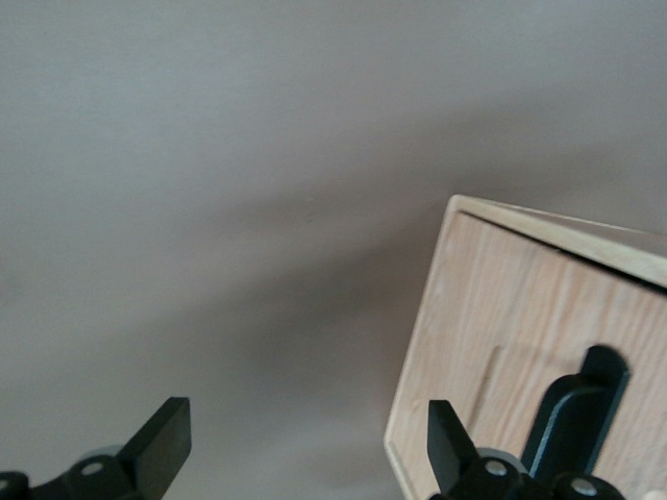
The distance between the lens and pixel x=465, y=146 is 0.440 metres.
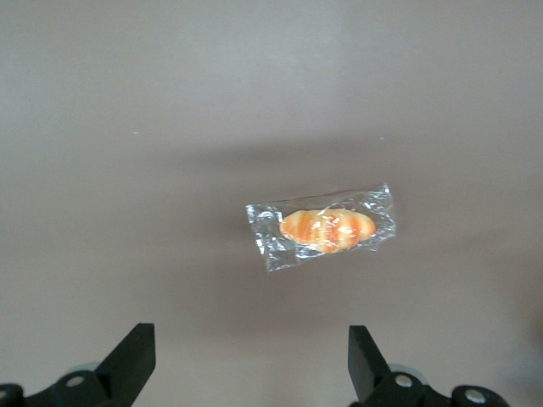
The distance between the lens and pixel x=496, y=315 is 0.527 metres.
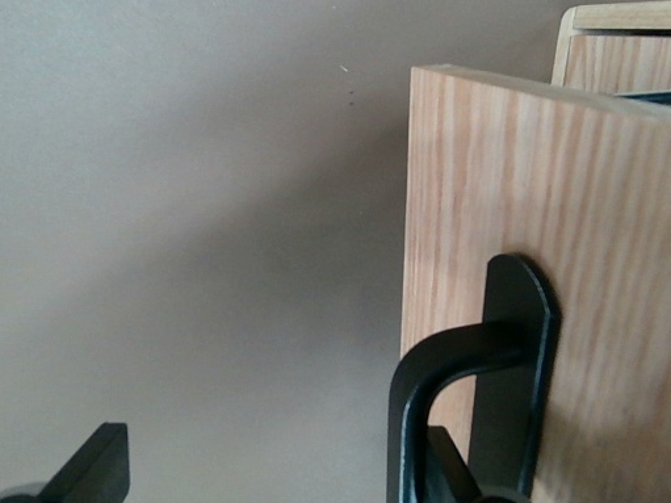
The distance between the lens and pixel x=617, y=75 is 0.316 metres.
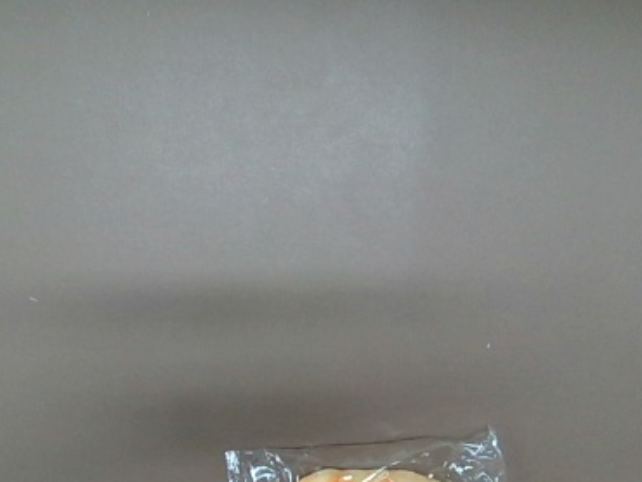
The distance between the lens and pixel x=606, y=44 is 0.494 metres.
